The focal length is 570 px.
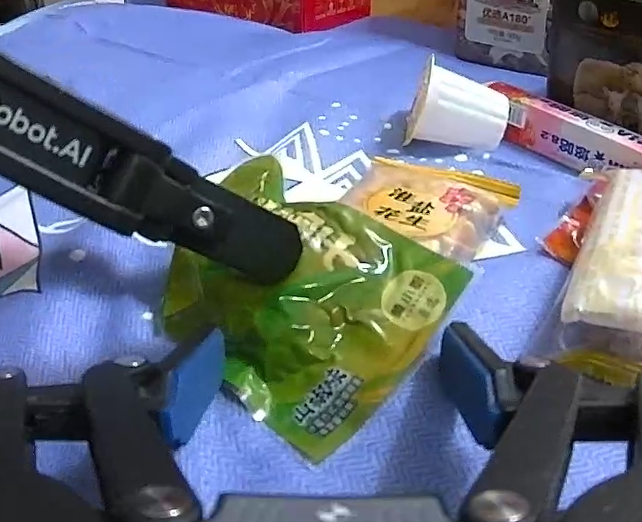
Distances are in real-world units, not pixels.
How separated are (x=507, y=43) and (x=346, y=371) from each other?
1.103ft

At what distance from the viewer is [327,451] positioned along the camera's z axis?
148mm

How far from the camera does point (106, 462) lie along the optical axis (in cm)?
6.7

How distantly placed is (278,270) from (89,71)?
32.8 cm

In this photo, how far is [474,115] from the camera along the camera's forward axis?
0.261 m

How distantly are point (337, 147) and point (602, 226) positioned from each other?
5.76 inches

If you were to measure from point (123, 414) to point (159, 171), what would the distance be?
0.054m

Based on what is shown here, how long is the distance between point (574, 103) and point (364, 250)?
0.188 metres

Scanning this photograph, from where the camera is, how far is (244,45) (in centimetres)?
42.2

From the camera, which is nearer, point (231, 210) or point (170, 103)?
point (231, 210)

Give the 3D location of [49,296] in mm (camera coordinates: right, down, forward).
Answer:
(-101, 15, 198)

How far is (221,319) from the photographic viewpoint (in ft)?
0.545

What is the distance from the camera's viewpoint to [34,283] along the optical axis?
20.3cm

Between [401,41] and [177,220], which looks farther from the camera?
[401,41]

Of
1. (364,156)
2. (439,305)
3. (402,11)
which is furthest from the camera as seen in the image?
(402,11)

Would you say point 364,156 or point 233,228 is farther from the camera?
point 364,156

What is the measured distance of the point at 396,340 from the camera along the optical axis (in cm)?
15.8

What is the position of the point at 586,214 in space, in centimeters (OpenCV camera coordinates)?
(11.0, -1.8, 22.0)

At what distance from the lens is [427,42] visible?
44.7 centimetres

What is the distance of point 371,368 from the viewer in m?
0.157

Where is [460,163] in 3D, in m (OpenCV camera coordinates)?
(0.066, -0.046, 0.266)

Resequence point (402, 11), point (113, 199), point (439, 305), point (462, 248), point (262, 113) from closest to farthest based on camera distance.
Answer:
point (113, 199)
point (439, 305)
point (462, 248)
point (262, 113)
point (402, 11)
